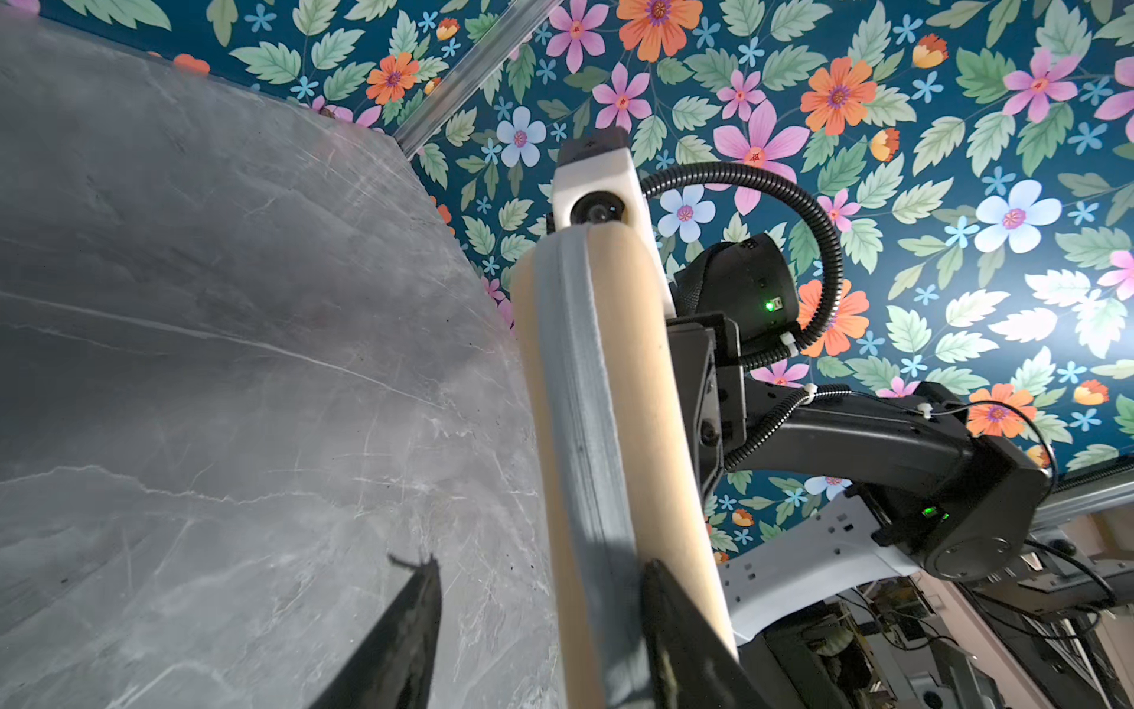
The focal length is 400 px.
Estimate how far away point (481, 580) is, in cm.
39.4
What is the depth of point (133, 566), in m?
0.202
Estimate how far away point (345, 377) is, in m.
0.368
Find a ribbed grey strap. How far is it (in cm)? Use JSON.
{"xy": [585, 432], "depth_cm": 9.6}
